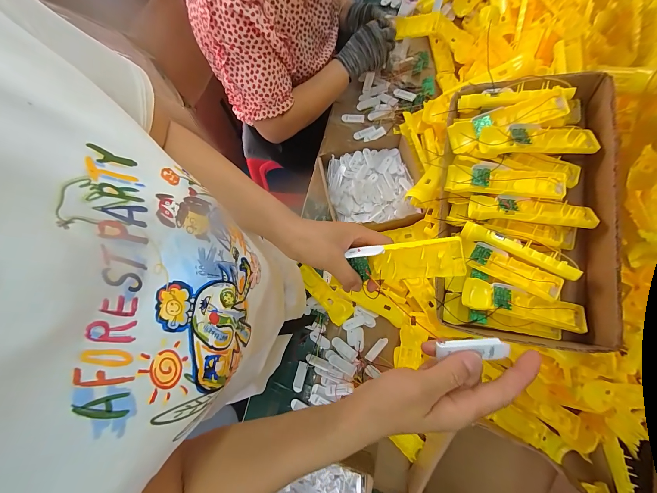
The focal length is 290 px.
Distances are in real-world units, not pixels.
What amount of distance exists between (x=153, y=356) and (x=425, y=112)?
65.1 cm

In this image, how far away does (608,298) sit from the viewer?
397 millimetres

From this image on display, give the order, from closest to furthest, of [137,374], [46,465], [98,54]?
[46,465] < [137,374] < [98,54]

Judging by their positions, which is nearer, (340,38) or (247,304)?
(247,304)

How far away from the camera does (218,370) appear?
0.757ft

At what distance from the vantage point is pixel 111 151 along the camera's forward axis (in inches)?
7.08

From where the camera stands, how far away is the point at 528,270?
439 mm

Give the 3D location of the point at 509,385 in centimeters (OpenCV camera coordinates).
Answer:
(14.4, 11.1, 22.7)

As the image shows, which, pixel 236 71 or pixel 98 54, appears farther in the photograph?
pixel 236 71

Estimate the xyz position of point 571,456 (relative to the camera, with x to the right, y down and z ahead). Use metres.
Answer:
(0.454, 0.394, 0.535)

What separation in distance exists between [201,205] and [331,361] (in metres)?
0.454

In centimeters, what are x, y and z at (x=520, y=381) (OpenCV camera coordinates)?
(15.3, 10.8, 22.8)

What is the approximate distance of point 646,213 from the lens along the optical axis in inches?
20.29

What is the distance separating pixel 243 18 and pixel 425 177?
42.4 centimetres

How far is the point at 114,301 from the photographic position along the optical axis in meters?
0.176

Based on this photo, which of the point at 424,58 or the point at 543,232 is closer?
the point at 543,232

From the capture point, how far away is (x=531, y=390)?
0.497m

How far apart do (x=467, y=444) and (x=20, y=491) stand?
64.6 centimetres

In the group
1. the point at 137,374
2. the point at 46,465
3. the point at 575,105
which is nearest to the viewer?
the point at 46,465

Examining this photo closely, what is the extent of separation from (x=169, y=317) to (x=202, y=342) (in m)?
0.032

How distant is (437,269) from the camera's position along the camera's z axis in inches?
12.00

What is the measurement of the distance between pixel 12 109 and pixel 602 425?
2.699 ft

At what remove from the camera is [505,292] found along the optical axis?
44.0cm
